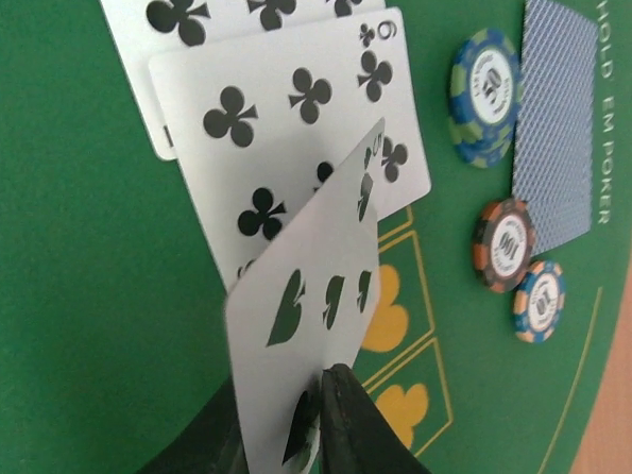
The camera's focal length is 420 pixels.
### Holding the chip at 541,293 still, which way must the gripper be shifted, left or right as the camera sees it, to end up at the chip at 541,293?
Right.

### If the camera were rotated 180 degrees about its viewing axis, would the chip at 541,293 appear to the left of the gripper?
Yes.

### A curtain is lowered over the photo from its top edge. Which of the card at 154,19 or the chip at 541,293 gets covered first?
The card.

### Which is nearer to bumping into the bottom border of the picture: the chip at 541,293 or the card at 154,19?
The chip.

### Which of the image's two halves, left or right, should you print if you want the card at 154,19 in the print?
Left.

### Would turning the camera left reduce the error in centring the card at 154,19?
Yes.

